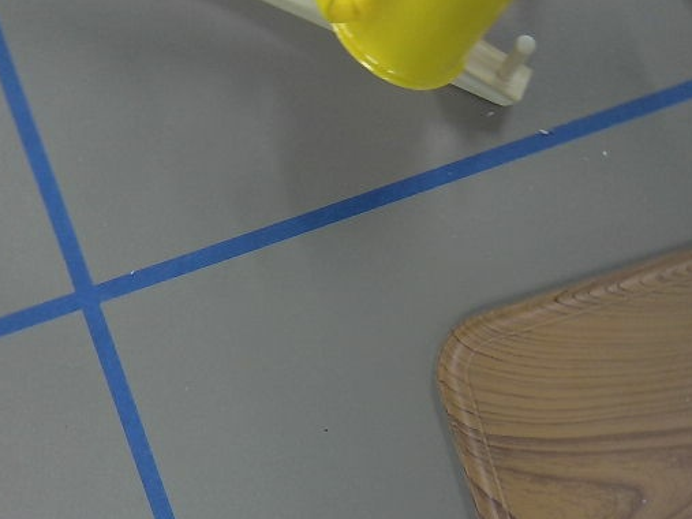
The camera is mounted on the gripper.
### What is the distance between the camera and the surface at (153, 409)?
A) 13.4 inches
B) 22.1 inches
A

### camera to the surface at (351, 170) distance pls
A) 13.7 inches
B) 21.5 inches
A

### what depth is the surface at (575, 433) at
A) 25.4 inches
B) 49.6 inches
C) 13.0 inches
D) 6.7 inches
C

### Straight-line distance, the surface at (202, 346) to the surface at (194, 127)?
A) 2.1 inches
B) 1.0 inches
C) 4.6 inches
C

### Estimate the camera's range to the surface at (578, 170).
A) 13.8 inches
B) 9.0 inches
A

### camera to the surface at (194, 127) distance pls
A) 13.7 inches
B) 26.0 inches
A

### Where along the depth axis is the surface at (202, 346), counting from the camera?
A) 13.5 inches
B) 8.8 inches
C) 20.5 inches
A

